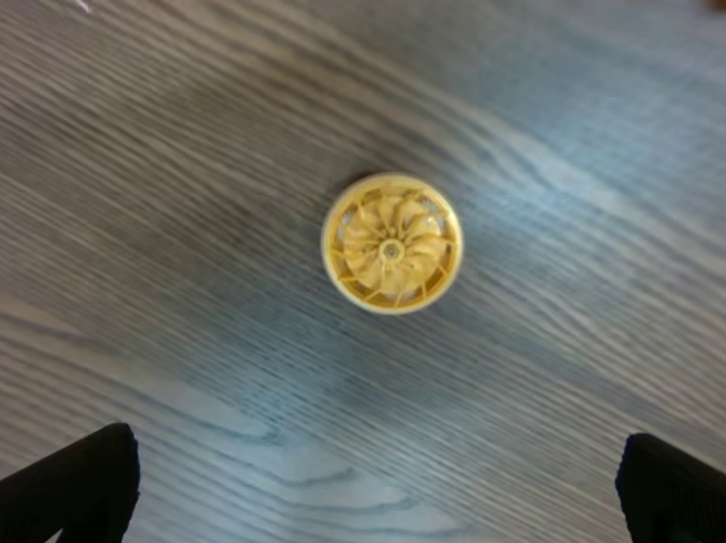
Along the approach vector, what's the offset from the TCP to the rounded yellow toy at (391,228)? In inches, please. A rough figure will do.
4
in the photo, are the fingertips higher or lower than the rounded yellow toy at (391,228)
lower
